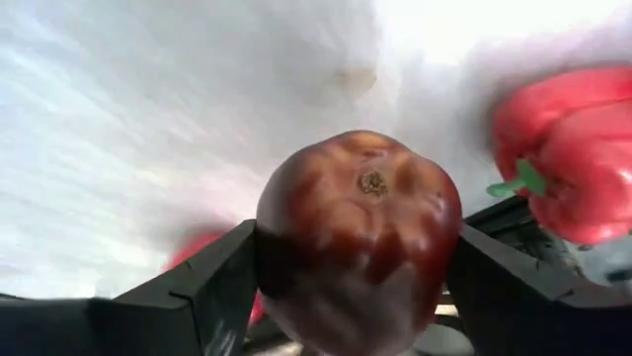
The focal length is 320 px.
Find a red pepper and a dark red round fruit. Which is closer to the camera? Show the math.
Red pepper: pixel (567, 148), depth ≈ 12.3 cm
Dark red round fruit: pixel (357, 237), depth ≈ 7.5 cm
Compare the depths: 7.5 < 12.3
Closer to the camera: dark red round fruit
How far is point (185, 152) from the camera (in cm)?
17.2
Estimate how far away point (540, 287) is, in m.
0.063
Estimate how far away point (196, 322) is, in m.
0.065
